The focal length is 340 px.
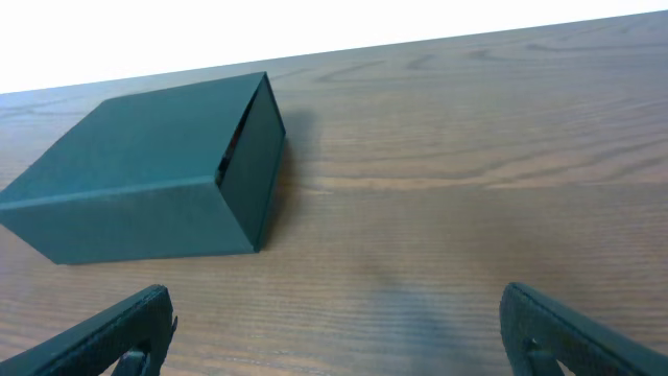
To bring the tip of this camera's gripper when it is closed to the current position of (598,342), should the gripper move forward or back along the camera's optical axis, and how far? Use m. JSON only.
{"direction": "back", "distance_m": 0.031}

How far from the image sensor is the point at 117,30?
2.032 ft

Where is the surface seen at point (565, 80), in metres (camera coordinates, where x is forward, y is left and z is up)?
(0.403, -0.281, 0.127)

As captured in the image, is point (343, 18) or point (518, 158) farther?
point (343, 18)

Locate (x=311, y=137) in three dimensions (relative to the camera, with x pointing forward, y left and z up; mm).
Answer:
(408, 23, 59)

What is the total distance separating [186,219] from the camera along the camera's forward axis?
0.260m

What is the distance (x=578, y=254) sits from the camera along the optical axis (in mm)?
243

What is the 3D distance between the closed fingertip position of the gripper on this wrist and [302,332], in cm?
15.9

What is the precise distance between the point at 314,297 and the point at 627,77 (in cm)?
43.1

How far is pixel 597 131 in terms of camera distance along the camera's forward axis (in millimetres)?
332

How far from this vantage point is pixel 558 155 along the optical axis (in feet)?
1.043

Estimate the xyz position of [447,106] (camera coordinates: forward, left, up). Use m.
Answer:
(0.407, -0.140, 0.097)

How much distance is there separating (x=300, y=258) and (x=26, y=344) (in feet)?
0.745

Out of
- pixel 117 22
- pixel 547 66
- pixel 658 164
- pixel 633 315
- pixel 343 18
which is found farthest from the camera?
pixel 117 22

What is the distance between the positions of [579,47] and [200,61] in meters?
0.615

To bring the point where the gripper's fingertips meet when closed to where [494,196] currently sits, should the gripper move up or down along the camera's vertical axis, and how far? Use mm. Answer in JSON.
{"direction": "up", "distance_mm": 26}

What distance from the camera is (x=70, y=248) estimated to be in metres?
0.293

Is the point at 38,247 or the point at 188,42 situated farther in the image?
the point at 188,42

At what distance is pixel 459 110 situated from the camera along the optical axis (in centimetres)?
39.8

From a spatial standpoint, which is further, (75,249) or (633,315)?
(75,249)

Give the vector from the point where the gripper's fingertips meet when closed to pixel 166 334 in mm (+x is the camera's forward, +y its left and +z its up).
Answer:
(2, 47, -8)

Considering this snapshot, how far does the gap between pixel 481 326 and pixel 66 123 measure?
674mm

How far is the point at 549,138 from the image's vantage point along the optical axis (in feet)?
1.101

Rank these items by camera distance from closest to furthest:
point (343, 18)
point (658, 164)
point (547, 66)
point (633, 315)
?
1. point (633, 315)
2. point (658, 164)
3. point (547, 66)
4. point (343, 18)

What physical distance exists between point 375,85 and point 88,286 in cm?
40.3

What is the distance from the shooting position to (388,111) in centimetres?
42.0

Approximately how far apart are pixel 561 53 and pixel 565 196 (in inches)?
10.87
